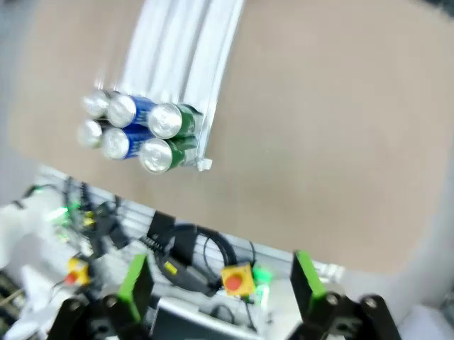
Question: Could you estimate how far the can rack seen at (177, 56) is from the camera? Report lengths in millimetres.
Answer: About 460 mm.

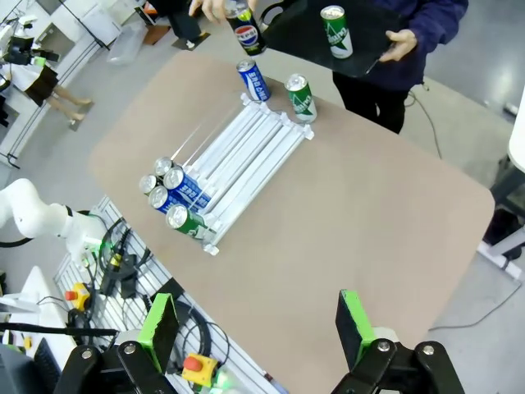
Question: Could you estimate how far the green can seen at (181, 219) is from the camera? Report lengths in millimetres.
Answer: About 584 mm.

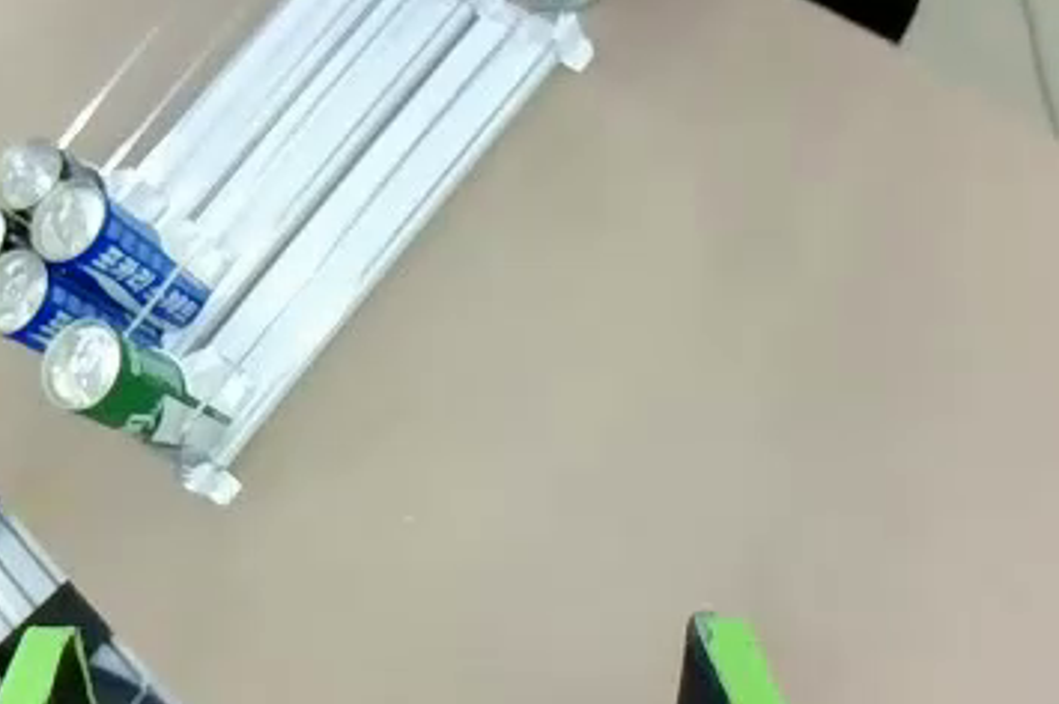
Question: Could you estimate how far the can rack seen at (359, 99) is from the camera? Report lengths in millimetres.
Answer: About 737 mm.

